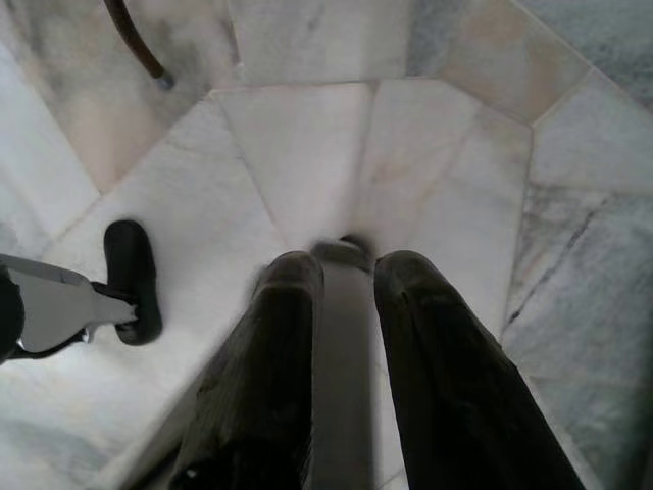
The camera is separated from pixel 4,423 by 70.1 centimetres.
Depth comparison of pixel 24,15 and pixel 13,282: the farther is pixel 24,15.
The depth of pixel 97,223 is 65.0 centimetres.
Pixel 130,431 has a depth from the camera of 68.9 centimetres.
As far as I can tell, pixel 99,134 is 63.1 centimetres from the camera.
